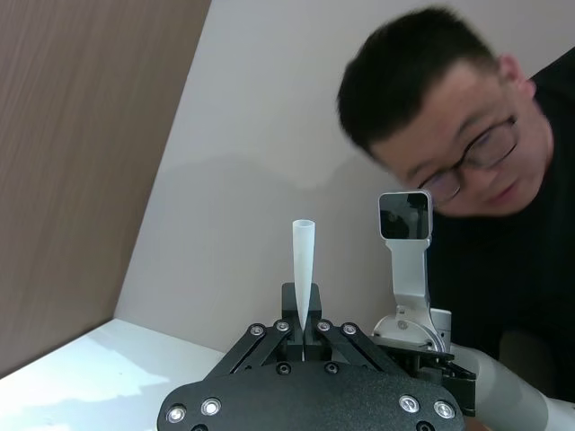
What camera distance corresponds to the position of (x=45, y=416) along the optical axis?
40.4cm

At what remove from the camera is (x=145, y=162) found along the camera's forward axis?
2.151 feet

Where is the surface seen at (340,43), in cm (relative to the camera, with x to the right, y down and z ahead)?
(10.7, -34.7, 70.1)

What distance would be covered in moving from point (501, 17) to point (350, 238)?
1.673 feet

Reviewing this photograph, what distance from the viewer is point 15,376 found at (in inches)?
17.93

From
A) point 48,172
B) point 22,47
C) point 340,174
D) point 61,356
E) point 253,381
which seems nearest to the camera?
point 253,381

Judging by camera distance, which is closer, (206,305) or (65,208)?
(65,208)

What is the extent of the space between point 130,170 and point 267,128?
27.3 centimetres

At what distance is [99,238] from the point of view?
0.576m

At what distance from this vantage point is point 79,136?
450 millimetres

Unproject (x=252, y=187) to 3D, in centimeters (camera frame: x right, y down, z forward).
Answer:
(-7.0, -6.1, 72.1)

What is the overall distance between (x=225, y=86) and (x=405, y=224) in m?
0.549

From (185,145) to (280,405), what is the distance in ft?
2.187

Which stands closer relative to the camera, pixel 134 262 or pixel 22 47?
pixel 22 47

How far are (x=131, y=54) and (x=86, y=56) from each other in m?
0.100

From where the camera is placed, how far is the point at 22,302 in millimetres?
440

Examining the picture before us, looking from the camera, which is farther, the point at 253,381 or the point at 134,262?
the point at 134,262

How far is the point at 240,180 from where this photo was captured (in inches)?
28.40

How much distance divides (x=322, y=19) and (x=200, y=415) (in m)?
0.752

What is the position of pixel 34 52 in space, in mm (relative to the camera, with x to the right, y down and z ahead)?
(-249, -163, 346)

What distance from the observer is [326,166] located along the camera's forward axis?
711mm

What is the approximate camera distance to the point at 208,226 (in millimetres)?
723

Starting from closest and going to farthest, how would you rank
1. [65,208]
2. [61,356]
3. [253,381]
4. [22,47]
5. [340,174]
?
[253,381] < [22,47] < [65,208] < [61,356] < [340,174]
